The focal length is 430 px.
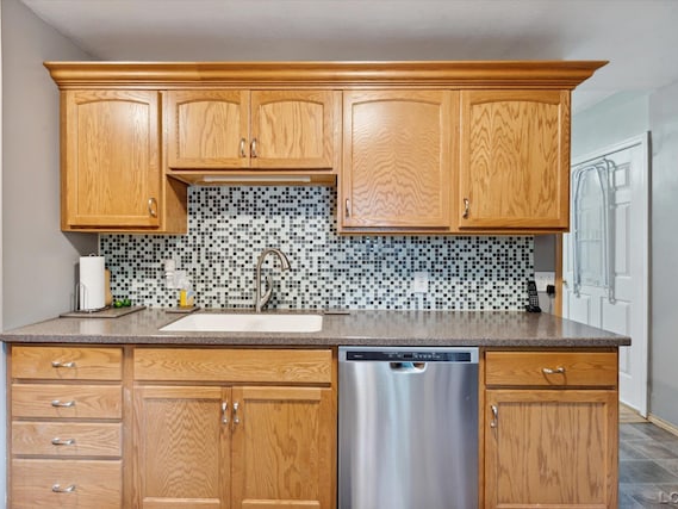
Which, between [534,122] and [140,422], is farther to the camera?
[534,122]

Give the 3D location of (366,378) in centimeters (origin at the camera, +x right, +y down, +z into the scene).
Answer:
(11, 51, 177)

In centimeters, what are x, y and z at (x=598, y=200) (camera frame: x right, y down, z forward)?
(229, -47, 385)

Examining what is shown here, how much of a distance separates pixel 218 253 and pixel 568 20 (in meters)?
2.16

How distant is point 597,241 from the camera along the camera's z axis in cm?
386

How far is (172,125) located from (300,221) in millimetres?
839

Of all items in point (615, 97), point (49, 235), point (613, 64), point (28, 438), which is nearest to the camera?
point (28, 438)

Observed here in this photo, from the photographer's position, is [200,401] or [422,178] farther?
[422,178]

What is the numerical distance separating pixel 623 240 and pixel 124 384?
3.69 meters

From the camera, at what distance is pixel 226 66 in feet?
6.77

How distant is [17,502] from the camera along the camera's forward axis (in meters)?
1.78

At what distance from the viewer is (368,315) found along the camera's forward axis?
7.61 feet

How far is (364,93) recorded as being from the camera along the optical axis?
2.13 meters

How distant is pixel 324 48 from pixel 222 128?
76 cm

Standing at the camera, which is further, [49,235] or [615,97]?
[615,97]

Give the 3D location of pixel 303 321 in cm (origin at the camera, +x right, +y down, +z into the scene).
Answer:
(-19, 36, 233)

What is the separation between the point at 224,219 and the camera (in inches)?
97.8

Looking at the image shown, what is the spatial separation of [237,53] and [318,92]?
66 centimetres

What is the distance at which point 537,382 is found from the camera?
1786 mm

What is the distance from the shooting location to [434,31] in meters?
2.18

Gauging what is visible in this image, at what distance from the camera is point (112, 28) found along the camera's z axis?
214 cm

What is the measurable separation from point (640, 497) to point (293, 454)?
6.24ft

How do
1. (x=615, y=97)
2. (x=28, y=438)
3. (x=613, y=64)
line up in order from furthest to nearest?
(x=615, y=97), (x=613, y=64), (x=28, y=438)
